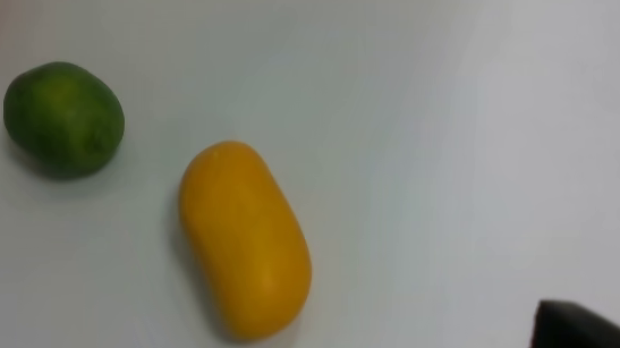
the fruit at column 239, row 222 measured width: 4.6 centimeters.
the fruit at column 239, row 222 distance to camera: 29.0 centimeters.
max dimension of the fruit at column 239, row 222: 8.8 centimeters.
